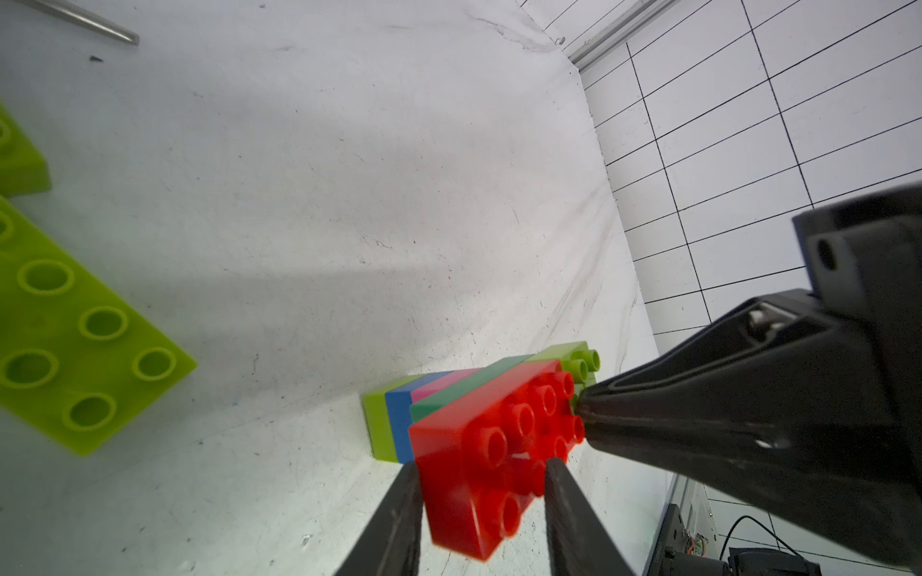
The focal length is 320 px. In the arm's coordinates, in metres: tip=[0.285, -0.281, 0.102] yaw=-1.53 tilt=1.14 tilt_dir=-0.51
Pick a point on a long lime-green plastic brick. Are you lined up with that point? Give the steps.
Long lime-green plastic brick: at (372, 399)
Spot straight below the gripper: (477, 472)
Offset right in the picture ~ 0.009 m (measured parallel to the ground, though from here the point appears left of the landing spot)
Offset up in the picture ~ 0.027 m
Picture right, in the arm's axes = (cos(yaw), sin(yaw)) = (cos(-1.53), sin(-1.53)) = (0.041, -0.999)
Picture up, in the arm's axes = (-sin(yaw), cos(yaw)) = (0.999, 0.041)
Move = offset right * picture right + offset up * picture up = 0.009 * (0.041, -0.999) + 0.027 * (0.999, 0.041) = (0.027, -0.008) m
Target = tip + move = (0.285, -0.281) + (0.027, -0.008) = (0.312, -0.289) m
Length of the move = sqrt(0.027**2 + (-0.008)**2) = 0.028 m
Lined up (within 0.02 m)? 0.028 >= 0.02, so no
